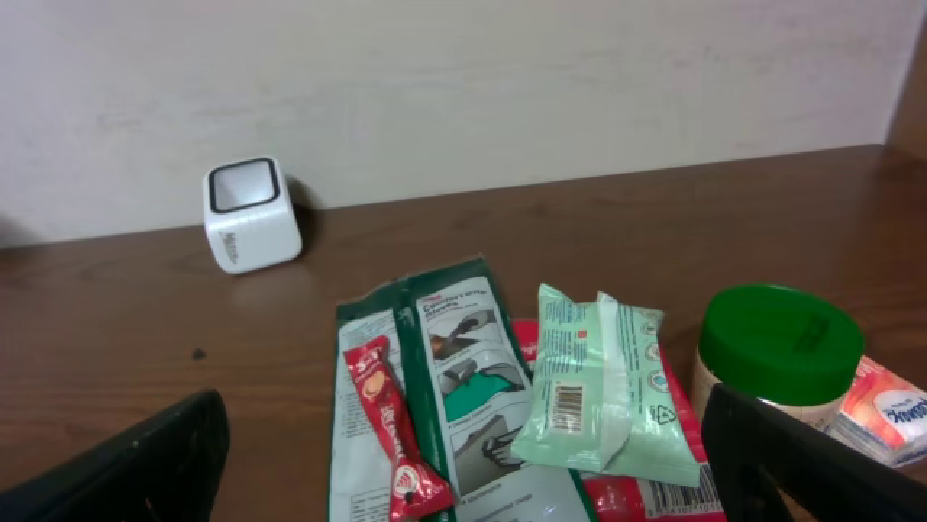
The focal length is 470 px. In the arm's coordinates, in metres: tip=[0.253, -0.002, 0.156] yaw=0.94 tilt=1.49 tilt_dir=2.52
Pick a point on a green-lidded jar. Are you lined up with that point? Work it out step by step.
Green-lidded jar: at (779, 342)
Spot straight below the gripper: below the picture
Gap right in the picture ≈ 0.140 m
Gap up in the picture ≈ 0.108 m
Picture right, in the arm's axes = (cos(yaw), sin(yaw)) = (cos(0.94), sin(0.94)) = (0.590, 0.808)
Picture up, in the arm's axes = (-sin(yaw), cos(yaw)) = (-0.808, 0.590)
Move = gap right * picture right + gap up * picture up = 0.140 * (0.590, 0.808) + 0.108 * (-0.808, 0.590) = (-0.005, 0.177) m
Target = tip + move = (0.253, -0.002) + (-0.005, 0.177) = (0.248, 0.175) m
Distance to move = sqrt((-0.005)^2 + 0.177^2) = 0.177 m
Lined up (within 0.02 m)? 0.177 >= 0.02, so no
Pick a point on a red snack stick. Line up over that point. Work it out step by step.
Red snack stick: at (423, 495)
Spot straight below the gripper: below the picture
Gap right in the picture ≈ -0.037 m
Gap up in the picture ≈ 0.077 m
Picture right, in the arm's axes = (cos(yaw), sin(yaw)) = (cos(0.94), sin(0.94)) = (0.590, 0.808)
Picture up, in the arm's axes = (-sin(yaw), cos(yaw)) = (-0.808, 0.590)
Move = gap right * picture right + gap up * picture up = -0.037 * (0.590, 0.808) + 0.077 * (-0.808, 0.590) = (-0.084, 0.016) m
Target = tip + move = (0.253, -0.002) + (-0.084, 0.016) = (0.169, 0.014) m
Distance to move = sqrt((-0.084)^2 + 0.016^2) = 0.086 m
Lined up before the move (within 0.02 m)? 0.086 >= 0.02, so no
